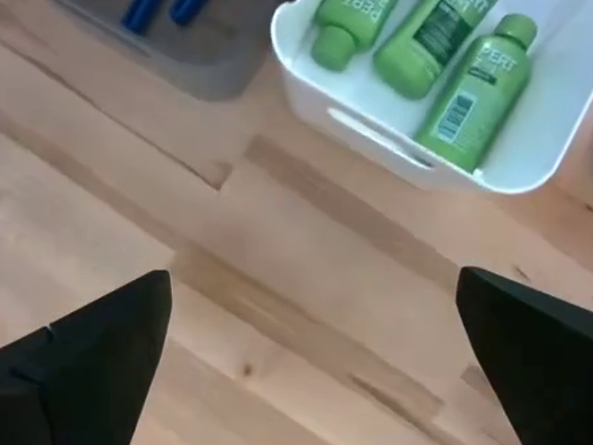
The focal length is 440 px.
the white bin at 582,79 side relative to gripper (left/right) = Right
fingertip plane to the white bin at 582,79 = 117 mm
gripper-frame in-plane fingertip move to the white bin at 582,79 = Right by 129 mm, up by 46 mm
